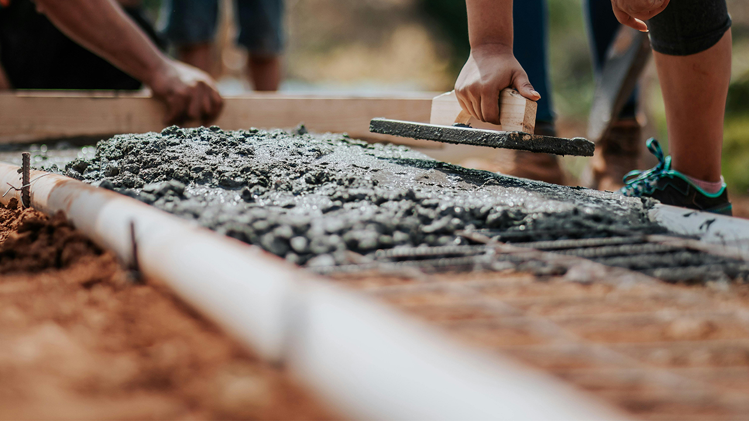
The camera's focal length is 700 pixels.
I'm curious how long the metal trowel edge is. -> 317 mm.
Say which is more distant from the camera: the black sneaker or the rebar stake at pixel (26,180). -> The black sneaker.
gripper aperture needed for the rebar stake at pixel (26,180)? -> 11 mm.
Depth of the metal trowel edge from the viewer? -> 987 mm.
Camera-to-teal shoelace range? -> 1081 mm.
